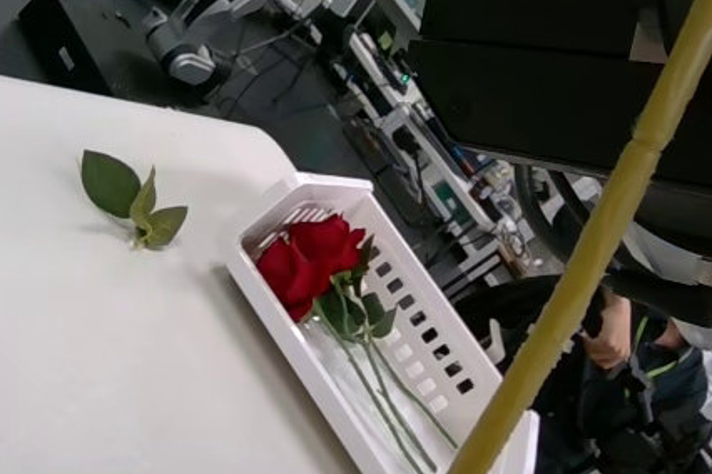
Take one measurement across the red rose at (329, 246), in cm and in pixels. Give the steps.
Physical size ~ 5.8 cm
Edges: (324, 221), (335, 275)
Size in pixels = sqrt((335 - 324)**2 + (275 - 221)**2) = 55 px
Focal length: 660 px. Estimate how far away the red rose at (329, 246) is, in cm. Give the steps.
Depth = focal length * physical size / size in pixels = 660 * 5.8 / 55 = 69.6 cm
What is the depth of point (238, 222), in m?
0.63
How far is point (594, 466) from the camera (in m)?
1.03
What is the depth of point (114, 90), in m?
2.06
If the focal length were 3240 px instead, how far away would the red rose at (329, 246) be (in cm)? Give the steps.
Depth = focal length * physical size / size in pixels = 3240 * 5.8 / 55 = 341.7 cm
